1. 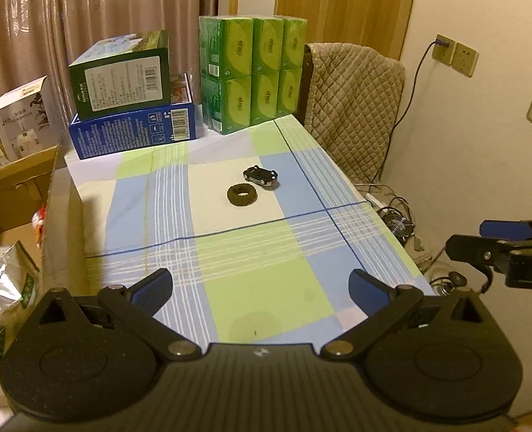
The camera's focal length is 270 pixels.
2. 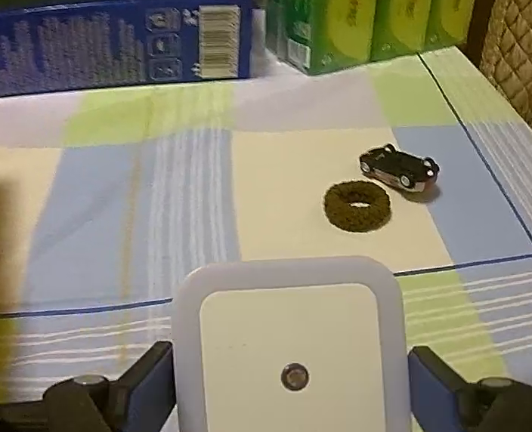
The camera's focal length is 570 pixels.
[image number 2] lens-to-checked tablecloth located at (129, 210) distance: 0.404 m
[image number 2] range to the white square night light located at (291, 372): 0.139 m
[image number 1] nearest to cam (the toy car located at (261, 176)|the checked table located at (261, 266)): The checked table
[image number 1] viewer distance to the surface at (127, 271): 0.334 m
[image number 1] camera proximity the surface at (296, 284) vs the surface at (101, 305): The surface at (101, 305)
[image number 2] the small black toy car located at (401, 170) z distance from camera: 0.426 m
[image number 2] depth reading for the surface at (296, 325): 0.141 m
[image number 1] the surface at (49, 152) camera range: 0.304 m
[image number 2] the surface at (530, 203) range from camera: 0.432 m
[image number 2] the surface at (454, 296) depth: 0.355 m
